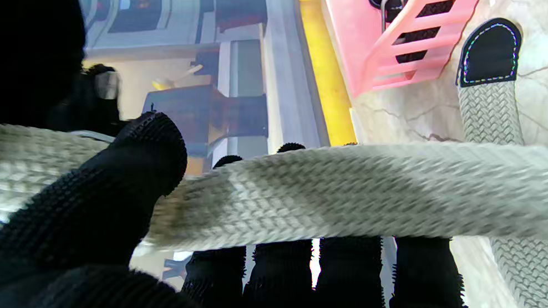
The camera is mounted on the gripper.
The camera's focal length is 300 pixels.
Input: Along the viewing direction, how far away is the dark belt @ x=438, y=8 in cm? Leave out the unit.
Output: 20.9
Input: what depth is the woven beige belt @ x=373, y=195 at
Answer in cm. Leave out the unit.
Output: 9.8
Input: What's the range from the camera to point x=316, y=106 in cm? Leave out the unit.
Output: 62.6
